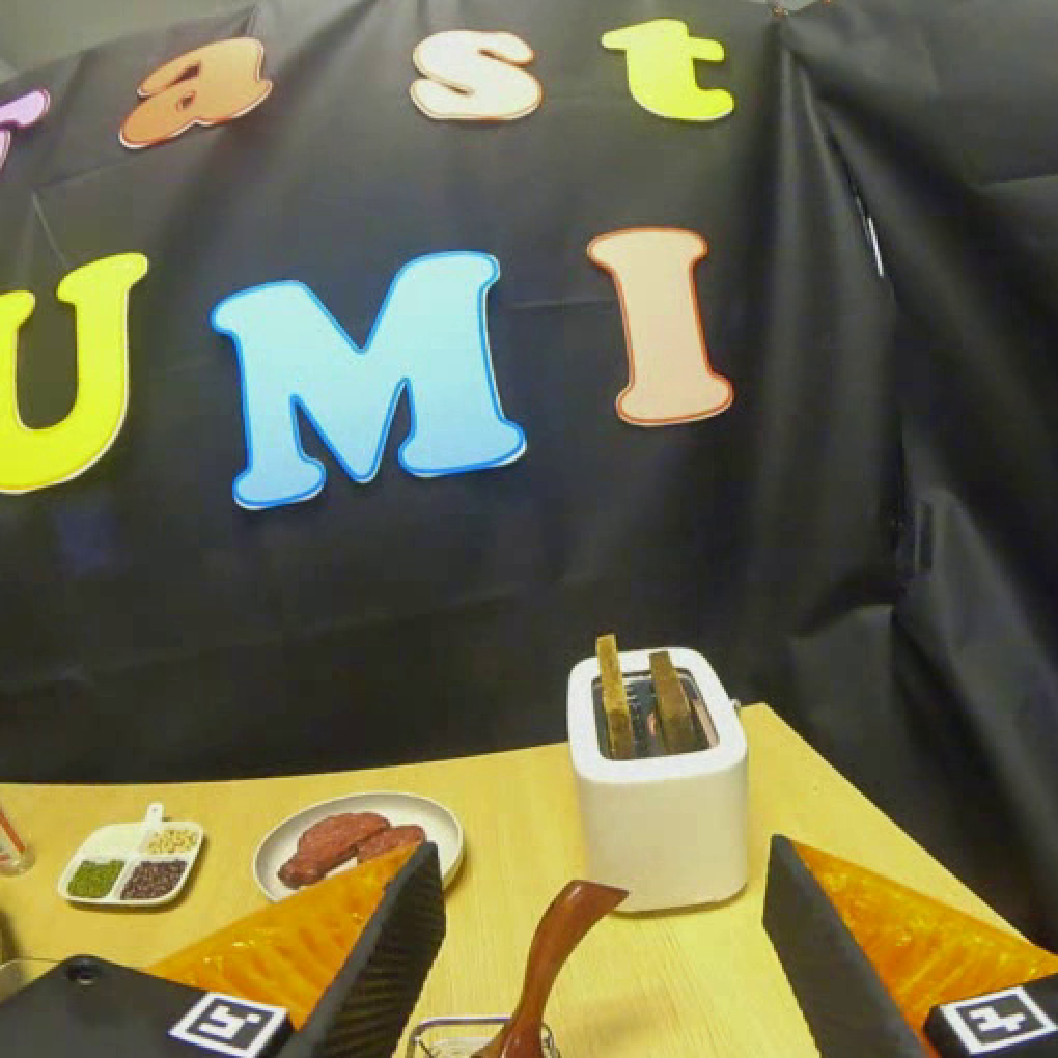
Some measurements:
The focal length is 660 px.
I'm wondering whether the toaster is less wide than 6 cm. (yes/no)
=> no
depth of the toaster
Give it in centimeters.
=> about 41.7 cm
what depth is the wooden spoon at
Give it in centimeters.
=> about 24.1 cm
